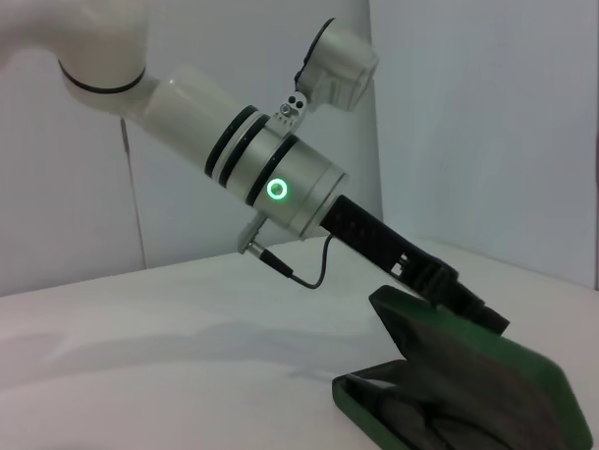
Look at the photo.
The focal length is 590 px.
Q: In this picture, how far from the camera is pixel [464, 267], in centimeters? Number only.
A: 67.9
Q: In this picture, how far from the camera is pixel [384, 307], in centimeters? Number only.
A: 41.1
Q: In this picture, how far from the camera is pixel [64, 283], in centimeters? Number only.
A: 73.2
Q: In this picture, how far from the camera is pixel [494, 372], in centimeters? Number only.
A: 32.9
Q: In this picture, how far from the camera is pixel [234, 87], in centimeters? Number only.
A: 77.5
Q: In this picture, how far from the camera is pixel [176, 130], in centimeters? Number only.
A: 37.0
